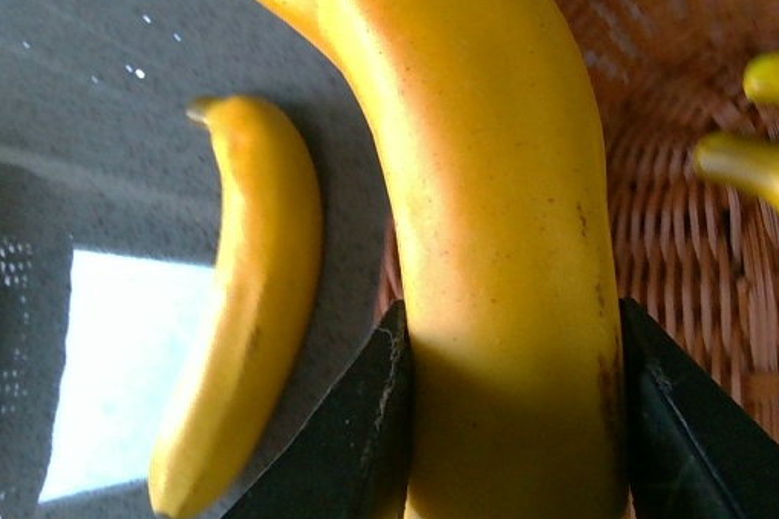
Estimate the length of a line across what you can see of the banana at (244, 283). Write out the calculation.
True span ~ 16.7 cm
Opposite edges: (221, 494), (264, 101)
Apparent span = sqrt((264 - 221)**2 + (494 - 101)**2) = 395 px
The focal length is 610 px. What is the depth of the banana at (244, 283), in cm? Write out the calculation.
Distance from the camera = focal length * true span / apparent span = 610 * 16.7 / 395 = 25.8 cm
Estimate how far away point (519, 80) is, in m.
0.084
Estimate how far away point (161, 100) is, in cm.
34.3
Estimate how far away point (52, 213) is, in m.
0.361
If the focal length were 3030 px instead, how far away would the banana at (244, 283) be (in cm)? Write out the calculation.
Distance from the camera = focal length * true span / apparent span = 3030 * 16.7 / 395 = 128.1 cm
